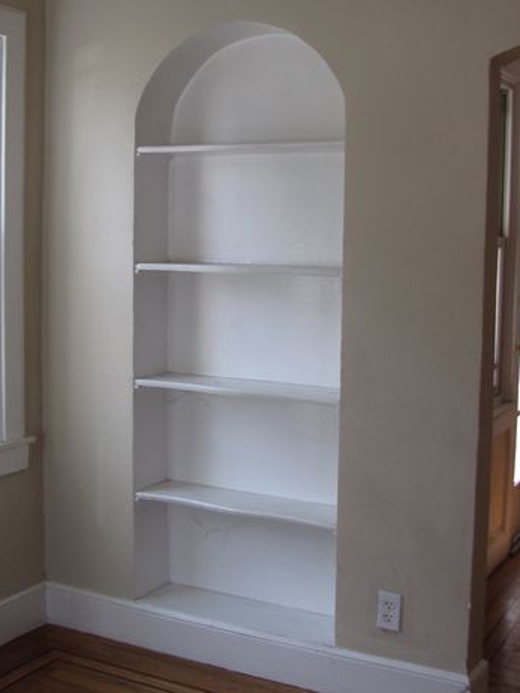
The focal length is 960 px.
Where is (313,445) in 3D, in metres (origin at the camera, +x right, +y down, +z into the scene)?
(0.20, 0.36, 3.50)

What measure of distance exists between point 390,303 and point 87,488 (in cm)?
142

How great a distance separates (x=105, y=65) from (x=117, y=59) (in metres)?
0.06

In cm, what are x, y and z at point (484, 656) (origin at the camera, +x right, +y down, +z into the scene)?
(83, 114, 358)

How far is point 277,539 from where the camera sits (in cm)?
361

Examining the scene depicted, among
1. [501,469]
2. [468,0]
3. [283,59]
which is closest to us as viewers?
[468,0]

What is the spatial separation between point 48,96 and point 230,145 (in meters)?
0.79

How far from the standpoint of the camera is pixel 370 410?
10.3 feet

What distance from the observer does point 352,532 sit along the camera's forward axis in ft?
10.5

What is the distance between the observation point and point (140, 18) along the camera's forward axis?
3392 millimetres

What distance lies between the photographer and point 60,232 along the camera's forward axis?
11.9ft

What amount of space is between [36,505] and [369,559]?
52.9 inches

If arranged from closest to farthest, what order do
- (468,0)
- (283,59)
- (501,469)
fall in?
1. (468,0)
2. (283,59)
3. (501,469)

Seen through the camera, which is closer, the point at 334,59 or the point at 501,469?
the point at 334,59

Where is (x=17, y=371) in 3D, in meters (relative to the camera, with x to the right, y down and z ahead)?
(-0.90, 0.09, 3.57)

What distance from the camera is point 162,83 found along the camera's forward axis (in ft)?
11.4

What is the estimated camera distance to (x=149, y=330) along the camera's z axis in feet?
11.9

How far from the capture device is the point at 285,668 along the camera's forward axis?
11.0 feet

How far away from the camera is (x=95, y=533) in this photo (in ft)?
12.1

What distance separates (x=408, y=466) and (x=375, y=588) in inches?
17.1

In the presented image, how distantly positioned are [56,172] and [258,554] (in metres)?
1.63

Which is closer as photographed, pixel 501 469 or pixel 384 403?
pixel 384 403
